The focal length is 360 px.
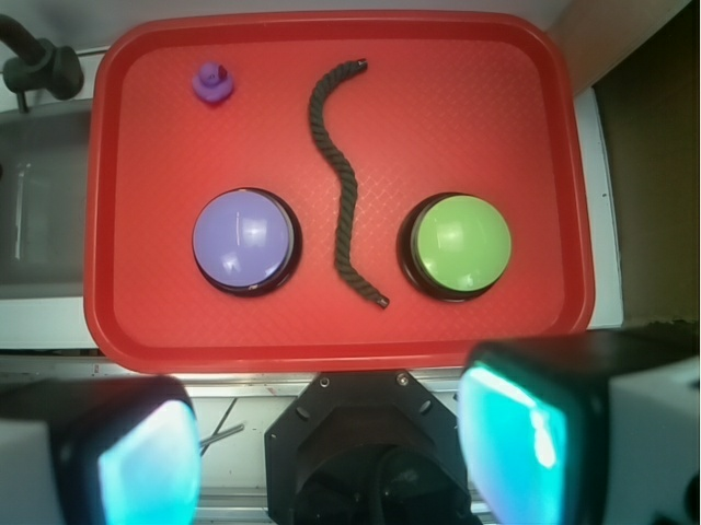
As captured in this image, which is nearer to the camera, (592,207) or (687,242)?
(687,242)

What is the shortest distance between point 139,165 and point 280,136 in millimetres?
123

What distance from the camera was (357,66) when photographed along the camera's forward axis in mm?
303

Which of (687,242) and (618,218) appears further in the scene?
(618,218)

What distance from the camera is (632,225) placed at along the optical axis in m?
0.29

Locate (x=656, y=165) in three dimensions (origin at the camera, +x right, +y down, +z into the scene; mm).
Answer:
(258, -82, 264)

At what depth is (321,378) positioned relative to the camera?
0.27 m

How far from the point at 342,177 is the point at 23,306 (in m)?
0.30

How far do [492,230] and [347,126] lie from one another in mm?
146

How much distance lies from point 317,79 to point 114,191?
199mm

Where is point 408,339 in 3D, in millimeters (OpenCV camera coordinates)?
(60, 58, 289)

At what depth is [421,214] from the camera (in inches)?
10.70

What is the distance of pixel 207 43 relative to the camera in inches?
12.26

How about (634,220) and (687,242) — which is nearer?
(687,242)

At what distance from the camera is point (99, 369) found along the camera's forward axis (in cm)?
28.9

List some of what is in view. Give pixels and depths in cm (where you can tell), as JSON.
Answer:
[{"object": "purple button", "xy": [242, 240], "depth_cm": 26.5}, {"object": "dark green rope", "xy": [348, 183]}]

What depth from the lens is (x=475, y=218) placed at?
26.3 cm

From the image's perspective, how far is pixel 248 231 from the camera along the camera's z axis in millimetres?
265
